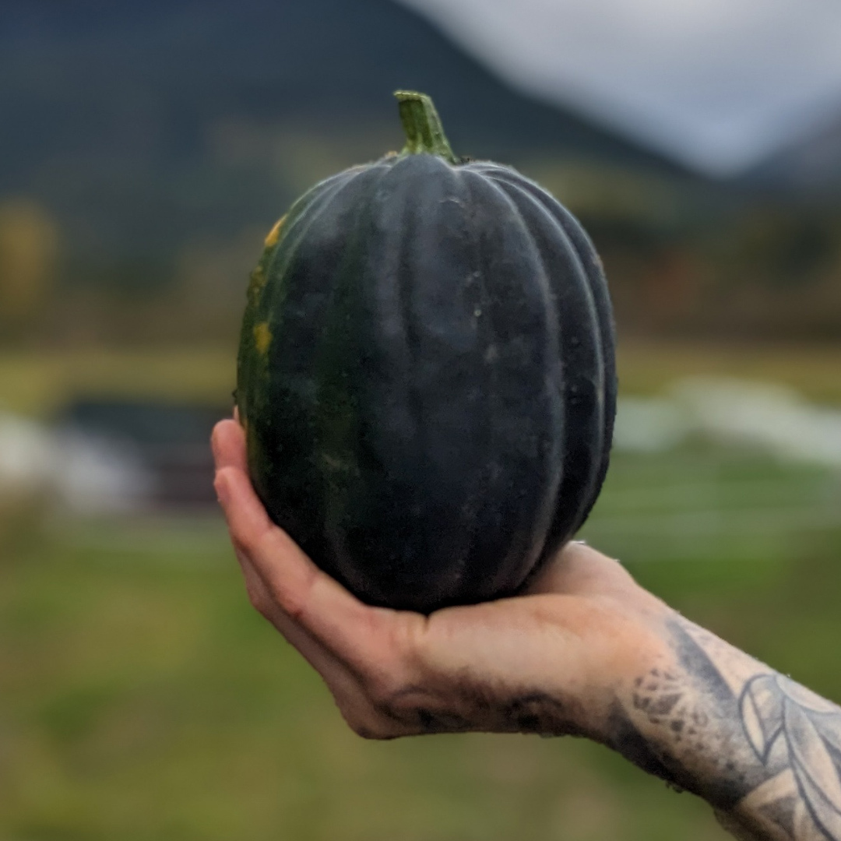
the dark green squash camera depth	22 inches
the surface at (566, 484) z-depth	23 inches
direct distance the surface at (566, 484)–the surface at (272, 362)	5 inches
viewer distance to the surface at (401, 175)	22 inches
camera-to-surface at (272, 362) distance	23 inches
the surface at (408, 391) observed depth	22 inches
spatial distance the surface at (408, 391) to the surface at (401, 175)	3 inches
